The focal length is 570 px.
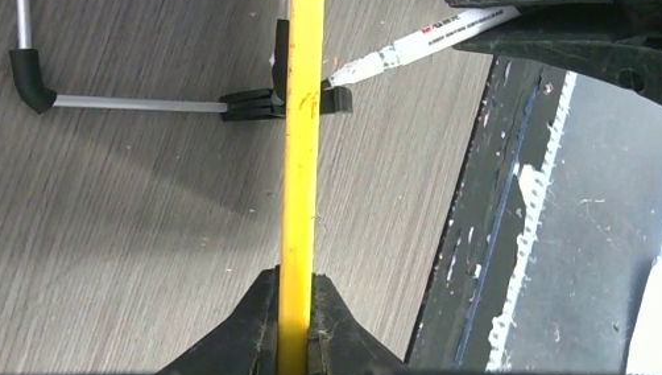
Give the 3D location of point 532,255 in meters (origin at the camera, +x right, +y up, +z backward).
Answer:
(0.184, -0.063, -0.530)

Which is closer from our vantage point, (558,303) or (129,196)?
(129,196)

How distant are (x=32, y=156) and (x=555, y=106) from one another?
17.88 inches

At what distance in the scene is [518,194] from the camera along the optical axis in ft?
1.66

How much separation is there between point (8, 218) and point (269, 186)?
136mm

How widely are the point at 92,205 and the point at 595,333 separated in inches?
23.08

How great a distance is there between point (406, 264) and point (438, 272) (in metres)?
0.04

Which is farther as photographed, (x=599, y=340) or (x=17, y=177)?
(x=599, y=340)

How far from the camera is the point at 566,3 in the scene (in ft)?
0.70

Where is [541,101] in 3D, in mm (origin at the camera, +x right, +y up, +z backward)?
(185, 76, -517)

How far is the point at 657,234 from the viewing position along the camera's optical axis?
0.75m

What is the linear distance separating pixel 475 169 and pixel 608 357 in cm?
37.3

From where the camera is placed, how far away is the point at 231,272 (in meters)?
0.31

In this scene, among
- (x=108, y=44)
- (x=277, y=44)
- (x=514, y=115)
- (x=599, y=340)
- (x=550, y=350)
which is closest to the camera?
(x=108, y=44)

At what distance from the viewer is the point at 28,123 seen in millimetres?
231

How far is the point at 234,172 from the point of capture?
303 millimetres

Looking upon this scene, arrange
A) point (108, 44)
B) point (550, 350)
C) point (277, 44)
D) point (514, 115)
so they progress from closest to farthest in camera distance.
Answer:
point (108, 44)
point (277, 44)
point (514, 115)
point (550, 350)

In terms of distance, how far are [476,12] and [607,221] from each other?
0.50 meters

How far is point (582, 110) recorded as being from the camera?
575 millimetres

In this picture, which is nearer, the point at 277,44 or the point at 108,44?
the point at 108,44

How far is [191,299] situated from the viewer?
0.29 m

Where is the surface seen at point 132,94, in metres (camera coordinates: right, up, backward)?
(-0.092, 0.043, -0.261)

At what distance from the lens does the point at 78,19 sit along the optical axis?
243 millimetres
